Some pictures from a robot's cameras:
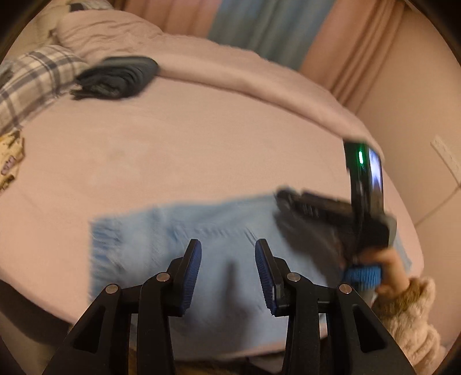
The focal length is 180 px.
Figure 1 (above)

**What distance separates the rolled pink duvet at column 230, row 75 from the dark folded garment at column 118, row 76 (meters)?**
The straight-line distance between the rolled pink duvet at column 230, row 75 and the dark folded garment at column 118, row 76 is 0.363 m.

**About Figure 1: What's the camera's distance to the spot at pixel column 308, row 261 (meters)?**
Seen from the camera, the spot at pixel column 308, row 261 lies at a depth of 0.218 m.

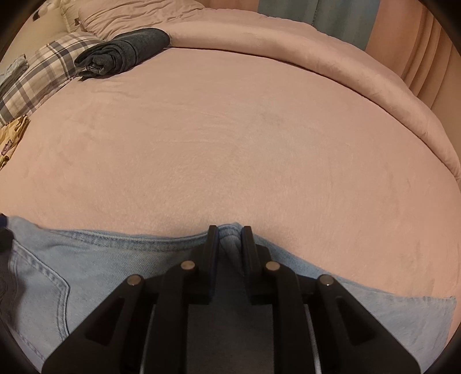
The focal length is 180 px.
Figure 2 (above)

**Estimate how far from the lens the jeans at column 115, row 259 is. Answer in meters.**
Seen from the camera, the jeans at column 115, row 259 lie at a depth of 0.098 m.

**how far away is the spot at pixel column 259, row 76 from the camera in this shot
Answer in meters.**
The spot at pixel column 259, row 76 appears at a camera distance of 0.277 m.

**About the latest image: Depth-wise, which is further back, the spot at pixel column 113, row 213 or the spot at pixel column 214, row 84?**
Of the spot at pixel column 113, row 213 and the spot at pixel column 214, row 84, the camera is farther from the spot at pixel column 214, row 84.

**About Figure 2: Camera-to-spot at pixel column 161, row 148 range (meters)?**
The spot at pixel column 161, row 148 sits 0.157 m from the camera.

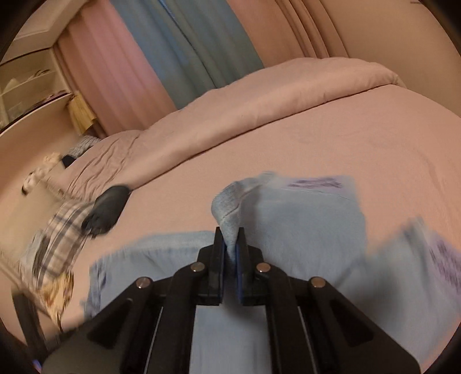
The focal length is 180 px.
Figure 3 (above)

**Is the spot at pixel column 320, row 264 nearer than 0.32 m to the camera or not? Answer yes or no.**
yes

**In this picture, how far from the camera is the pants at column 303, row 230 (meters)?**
The pants at column 303, row 230 sit 0.168 m from the camera.

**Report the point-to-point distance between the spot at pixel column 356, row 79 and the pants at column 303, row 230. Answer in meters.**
The pants at column 303, row 230 lie at a distance from the spot at pixel column 356, row 79 of about 0.585 m.

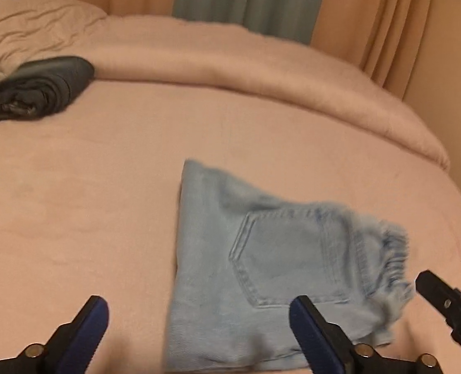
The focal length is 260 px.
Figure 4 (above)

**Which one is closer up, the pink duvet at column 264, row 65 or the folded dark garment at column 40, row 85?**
In the comparison between the pink duvet at column 264, row 65 and the folded dark garment at column 40, row 85, the closer to the camera is the folded dark garment.

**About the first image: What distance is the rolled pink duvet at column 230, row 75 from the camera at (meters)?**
Seen from the camera, the rolled pink duvet at column 230, row 75 lies at a depth of 0.501 m.

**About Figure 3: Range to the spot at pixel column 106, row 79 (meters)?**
The distance from the camera to the spot at pixel column 106, row 79 is 1.022 m.

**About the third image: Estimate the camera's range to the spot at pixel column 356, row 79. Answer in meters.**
The distance from the camera to the spot at pixel column 356, row 79 is 0.396 m.

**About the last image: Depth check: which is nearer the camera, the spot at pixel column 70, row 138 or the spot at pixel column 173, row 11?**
Between the spot at pixel column 70, row 138 and the spot at pixel column 173, row 11, the lens is nearest to the spot at pixel column 70, row 138.

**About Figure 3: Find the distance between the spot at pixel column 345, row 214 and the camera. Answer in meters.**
The distance from the camera to the spot at pixel column 345, row 214 is 0.170 m.

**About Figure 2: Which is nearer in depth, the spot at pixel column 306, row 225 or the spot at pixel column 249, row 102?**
Looking at the spot at pixel column 306, row 225 and the spot at pixel column 249, row 102, what sits nearer the lens is the spot at pixel column 306, row 225.

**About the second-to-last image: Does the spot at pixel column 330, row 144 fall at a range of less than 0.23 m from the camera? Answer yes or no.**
no

